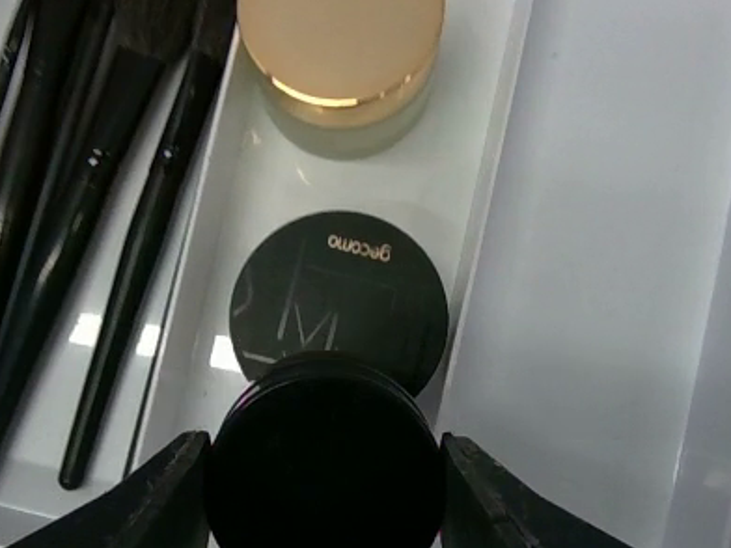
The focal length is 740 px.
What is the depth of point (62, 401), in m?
0.24
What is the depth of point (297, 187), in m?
0.24
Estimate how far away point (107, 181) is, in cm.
23.4
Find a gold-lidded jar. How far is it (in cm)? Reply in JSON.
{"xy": [342, 15], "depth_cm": 19.5}
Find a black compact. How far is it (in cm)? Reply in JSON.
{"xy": [321, 493], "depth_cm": 13.9}
